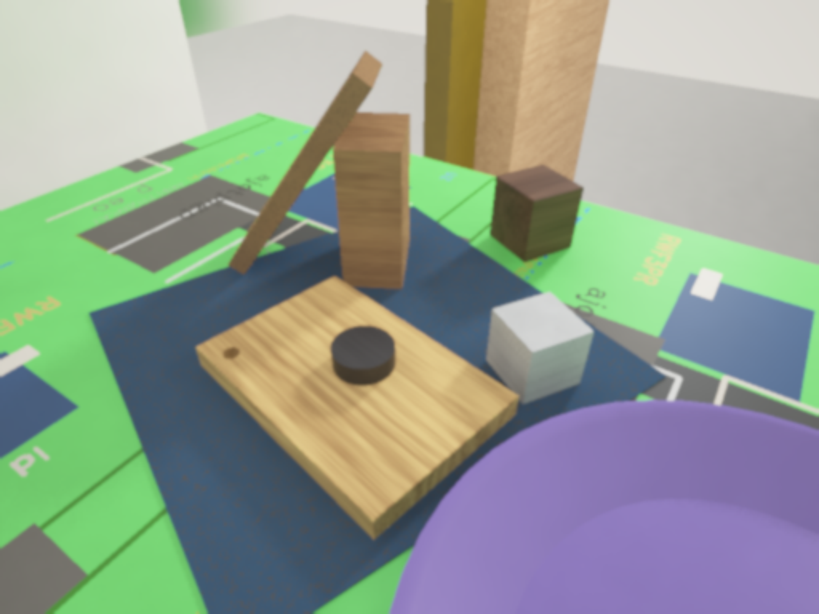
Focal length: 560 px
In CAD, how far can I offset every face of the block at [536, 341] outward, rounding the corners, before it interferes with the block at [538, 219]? ~0.090 m
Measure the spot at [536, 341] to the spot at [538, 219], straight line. ~0.139 m
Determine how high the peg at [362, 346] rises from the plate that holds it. ~0.013 m
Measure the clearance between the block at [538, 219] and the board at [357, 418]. ~0.125 m
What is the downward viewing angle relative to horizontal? ~38°
